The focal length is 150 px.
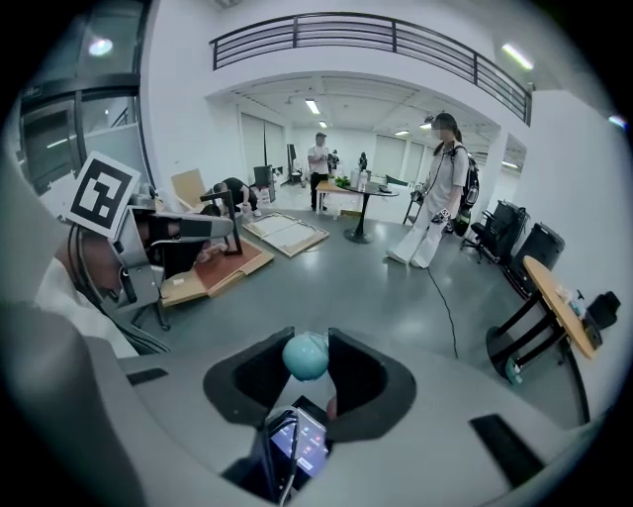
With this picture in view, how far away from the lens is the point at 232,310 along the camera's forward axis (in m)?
1.043

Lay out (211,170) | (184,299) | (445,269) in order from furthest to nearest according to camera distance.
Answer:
(211,170), (445,269), (184,299)

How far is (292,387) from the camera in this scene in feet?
2.202

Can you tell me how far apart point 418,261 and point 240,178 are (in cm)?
385.4

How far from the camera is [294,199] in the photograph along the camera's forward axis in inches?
157.67

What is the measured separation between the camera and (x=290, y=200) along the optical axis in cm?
394.5

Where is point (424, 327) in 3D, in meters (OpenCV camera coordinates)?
(0.861, 0.590, 0.966)

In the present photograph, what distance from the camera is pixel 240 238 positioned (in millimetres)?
1848

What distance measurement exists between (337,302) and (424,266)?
3.896ft

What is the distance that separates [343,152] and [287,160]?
251.1cm

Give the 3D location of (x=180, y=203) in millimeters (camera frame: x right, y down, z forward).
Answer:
(-2052, -749, 1734)

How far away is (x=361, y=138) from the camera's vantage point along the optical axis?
17.821 ft

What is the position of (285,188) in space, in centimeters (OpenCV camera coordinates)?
(-113.1, -234.0, 511.9)

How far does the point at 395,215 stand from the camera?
3272 millimetres

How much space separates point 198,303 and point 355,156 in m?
7.276

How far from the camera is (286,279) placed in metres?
1.354

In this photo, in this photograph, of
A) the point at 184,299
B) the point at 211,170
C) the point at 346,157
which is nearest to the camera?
the point at 184,299

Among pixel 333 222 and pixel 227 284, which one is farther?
pixel 333 222

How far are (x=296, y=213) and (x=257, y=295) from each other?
1870mm

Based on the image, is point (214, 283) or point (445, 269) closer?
point (214, 283)

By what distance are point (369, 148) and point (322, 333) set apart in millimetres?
7341

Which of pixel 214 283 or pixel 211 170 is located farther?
pixel 211 170

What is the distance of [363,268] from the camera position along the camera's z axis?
1.524 m
